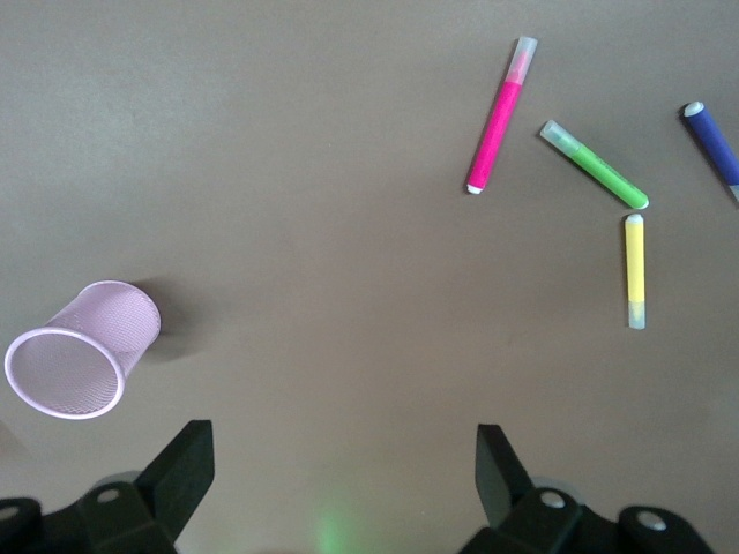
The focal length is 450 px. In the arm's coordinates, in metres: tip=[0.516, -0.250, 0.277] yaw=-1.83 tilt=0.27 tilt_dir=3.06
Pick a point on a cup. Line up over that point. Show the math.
Cup: at (81, 352)
Where the gripper would land: (346, 243)
Offset right in the image ≈ -0.263 m
Offset up in the image ≈ -0.094 m
Image right, in the arm's axes = (cos(yaw), sin(yaw)) = (cos(-1.83), sin(-1.83)) = (-0.256, -0.967)
Image up, in the arm's axes = (-sin(yaw), cos(yaw)) = (0.967, -0.256)
Move = offset right * image right + offset up * image up = -0.263 * (-0.256, -0.967) + (-0.094) * (0.967, -0.256) = (-0.024, 0.278) m
New position = tip + move = (0.516, -0.250) + (-0.024, 0.278) = (0.492, 0.028) m
Distance to move = sqrt((-0.024)^2 + 0.278^2) = 0.279 m
Lined up already (within 0.02 m)? 0.279 >= 0.02, so no
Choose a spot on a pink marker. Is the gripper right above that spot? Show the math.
Pink marker: at (499, 115)
Where the gripper would land: (346, 243)
Offset right in the image ≈ 0.137 m
Offset up in the image ≈ 0.113 m
Image right, in the arm's axes = (cos(yaw), sin(yaw)) = (cos(-1.83), sin(-1.83)) = (-0.256, -0.967)
Image up, in the arm's axes = (-sin(yaw), cos(yaw)) = (0.967, -0.256)
Move = offset right * image right + offset up * image up = 0.137 * (-0.256, -0.967) + 0.113 * (0.967, -0.256) = (0.074, -0.161) m
New position = tip + move = (0.516, -0.250) + (0.074, -0.161) = (0.590, -0.411) m
Distance to move = sqrt(0.074^2 + (-0.161)^2) = 0.177 m
Lined up (within 0.02 m)? 0.177 >= 0.02, so no
